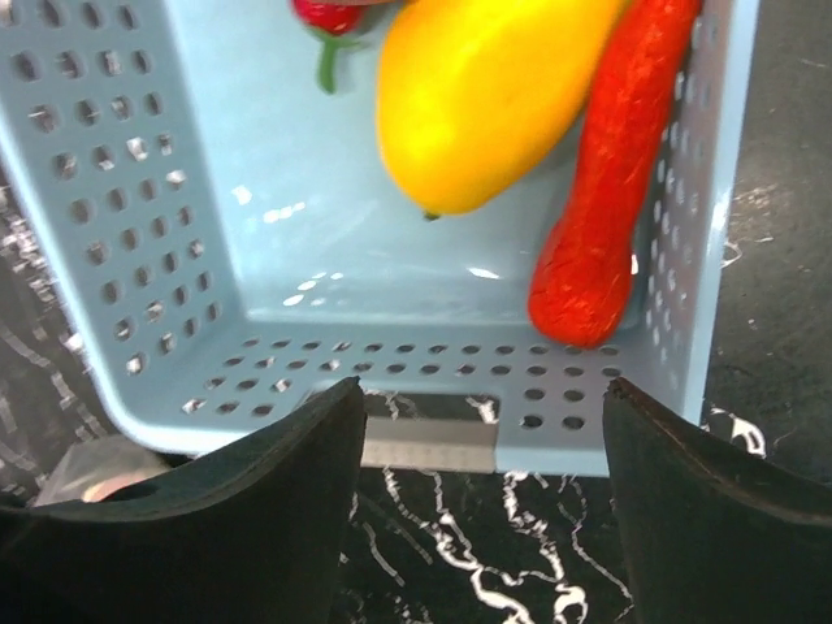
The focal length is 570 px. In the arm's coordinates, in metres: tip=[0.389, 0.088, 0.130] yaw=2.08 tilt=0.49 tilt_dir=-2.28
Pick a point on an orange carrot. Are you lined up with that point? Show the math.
Orange carrot: at (607, 183)
Where the gripper would land: (526, 263)
Error right in the picture ≈ 0.030 m
Error up in the picture ≈ 0.044 m
Picture right, in the arm's axes = (cos(yaw), sin(yaw)) = (cos(2.08), sin(2.08)) = (-0.487, 0.873)
Picture up, in the arm's axes = (-sin(yaw), cos(yaw)) = (-0.873, -0.487)
Move = error right · picture right + error up · picture up = 0.030 · (-0.487, 0.873) + 0.044 · (-0.873, -0.487) = (-0.053, 0.005) m
Goal = tip + move = (0.389, 0.088) + (-0.053, 0.005) = (0.336, 0.093) m
Distance to move = √((-0.053)² + 0.005²) = 0.053 m
Lined up (within 0.02 m)? 0.053 ≥ 0.02, so no
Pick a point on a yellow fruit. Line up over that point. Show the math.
Yellow fruit: at (485, 91)
Where the gripper would land: (526, 263)
Error right in the picture ≈ -0.008 m
Error up in the picture ≈ 0.072 m
Picture right, in the arm's axes = (cos(yaw), sin(yaw)) = (cos(2.08), sin(2.08)) = (-0.487, 0.873)
Picture up, in the arm's axes = (-sin(yaw), cos(yaw)) = (-0.873, -0.487)
Move = error right · picture right + error up · picture up = -0.008 · (-0.487, 0.873) + 0.072 · (-0.873, -0.487) = (-0.059, -0.042) m
Goal = tip + move = (0.389, 0.088) + (-0.059, -0.042) = (0.330, 0.046) m
Distance to move = √((-0.059)² + (-0.042)²) = 0.072 m
Lined up before moving (within 0.02 m)? 0.072 ≥ 0.02, so no
